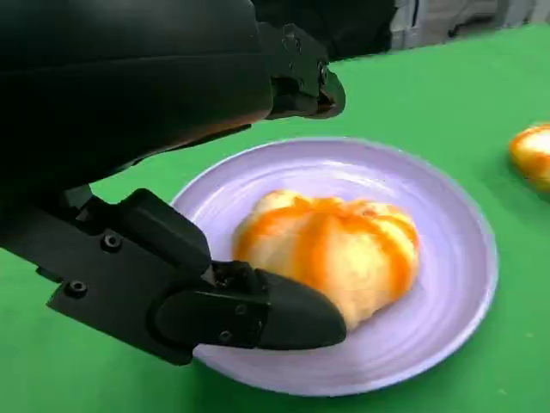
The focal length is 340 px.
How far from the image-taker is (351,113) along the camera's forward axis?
1.233 ft

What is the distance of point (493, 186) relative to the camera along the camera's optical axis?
25.7 cm

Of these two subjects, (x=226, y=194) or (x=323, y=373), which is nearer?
(x=323, y=373)

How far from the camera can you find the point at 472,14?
7.807ft

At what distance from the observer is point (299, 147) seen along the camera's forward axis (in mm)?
280

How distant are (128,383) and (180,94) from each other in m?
0.16

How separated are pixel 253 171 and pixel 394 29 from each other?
0.71m

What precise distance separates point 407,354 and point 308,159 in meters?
0.17

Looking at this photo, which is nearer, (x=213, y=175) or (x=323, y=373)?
(x=323, y=373)

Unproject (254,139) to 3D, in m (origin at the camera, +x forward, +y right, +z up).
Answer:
(0.347, -0.025, 0.070)

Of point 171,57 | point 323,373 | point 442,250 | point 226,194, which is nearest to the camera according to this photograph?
point 171,57

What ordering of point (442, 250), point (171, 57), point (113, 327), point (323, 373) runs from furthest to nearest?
point (442, 250), point (323, 373), point (113, 327), point (171, 57)

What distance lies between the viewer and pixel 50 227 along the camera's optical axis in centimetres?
7.4

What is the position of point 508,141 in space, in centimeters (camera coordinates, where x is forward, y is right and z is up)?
(30.3, 20.7, 6.0)

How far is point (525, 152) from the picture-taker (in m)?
0.25

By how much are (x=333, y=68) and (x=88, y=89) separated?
48.8 cm

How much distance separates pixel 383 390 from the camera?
15.4cm

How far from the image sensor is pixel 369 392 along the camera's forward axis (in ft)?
0.50

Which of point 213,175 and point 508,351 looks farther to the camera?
point 213,175

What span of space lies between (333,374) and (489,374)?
0.07 m

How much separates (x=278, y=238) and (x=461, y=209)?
0.12 m

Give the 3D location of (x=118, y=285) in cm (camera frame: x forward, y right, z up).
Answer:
(8.3, -4.0, -1.9)

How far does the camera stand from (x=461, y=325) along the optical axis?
15.1 centimetres
